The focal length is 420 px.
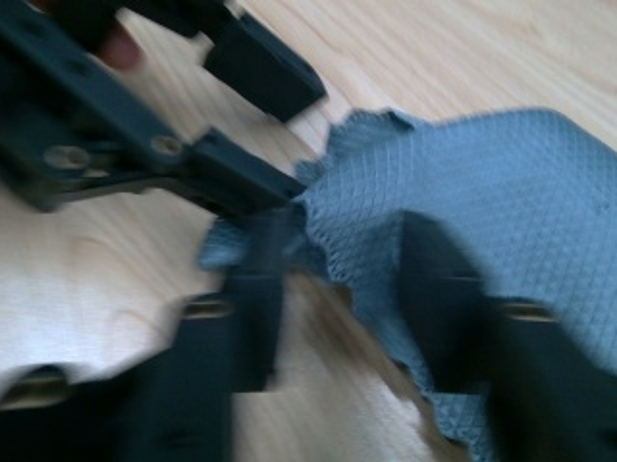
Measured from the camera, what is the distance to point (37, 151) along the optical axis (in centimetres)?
8.1

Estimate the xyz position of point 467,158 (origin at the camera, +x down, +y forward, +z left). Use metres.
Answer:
(-0.018, 0.101, -0.039)

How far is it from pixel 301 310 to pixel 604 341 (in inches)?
3.02

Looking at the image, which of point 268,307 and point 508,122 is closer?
point 268,307

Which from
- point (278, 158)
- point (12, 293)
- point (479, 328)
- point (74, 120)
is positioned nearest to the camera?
point (479, 328)

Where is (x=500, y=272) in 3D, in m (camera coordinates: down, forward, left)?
(0.010, 0.098, -0.045)

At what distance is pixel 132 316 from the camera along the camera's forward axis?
124mm

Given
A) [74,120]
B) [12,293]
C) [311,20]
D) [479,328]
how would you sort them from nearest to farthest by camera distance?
1. [479,328]
2. [74,120]
3. [12,293]
4. [311,20]

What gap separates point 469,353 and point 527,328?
11 millimetres

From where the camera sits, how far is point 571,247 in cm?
9.7

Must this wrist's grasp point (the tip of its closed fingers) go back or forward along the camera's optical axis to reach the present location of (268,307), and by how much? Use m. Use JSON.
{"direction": "back", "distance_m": 0.041}

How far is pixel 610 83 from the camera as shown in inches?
7.54

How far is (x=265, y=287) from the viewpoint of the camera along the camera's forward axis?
0.232 ft

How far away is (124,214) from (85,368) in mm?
50

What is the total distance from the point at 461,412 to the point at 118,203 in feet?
0.397

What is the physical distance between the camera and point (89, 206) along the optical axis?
0.140 metres

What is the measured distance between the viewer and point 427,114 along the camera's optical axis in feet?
0.566

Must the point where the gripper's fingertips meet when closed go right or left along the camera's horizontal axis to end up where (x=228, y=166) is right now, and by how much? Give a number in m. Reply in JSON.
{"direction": "left", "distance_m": 0.029}

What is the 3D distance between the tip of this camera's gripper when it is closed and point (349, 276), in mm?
20

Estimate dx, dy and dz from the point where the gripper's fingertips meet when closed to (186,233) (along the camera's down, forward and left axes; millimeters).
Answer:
(-6, 26, 49)

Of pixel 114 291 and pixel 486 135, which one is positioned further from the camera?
pixel 114 291

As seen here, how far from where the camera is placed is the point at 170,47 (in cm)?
18.0

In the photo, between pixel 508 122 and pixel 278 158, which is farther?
pixel 278 158

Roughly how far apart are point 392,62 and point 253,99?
0.072 metres

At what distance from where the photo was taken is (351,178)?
0.098m

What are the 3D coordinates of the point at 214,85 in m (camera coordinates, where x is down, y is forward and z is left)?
(-0.060, 0.171, 0.038)

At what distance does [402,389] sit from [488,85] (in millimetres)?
138
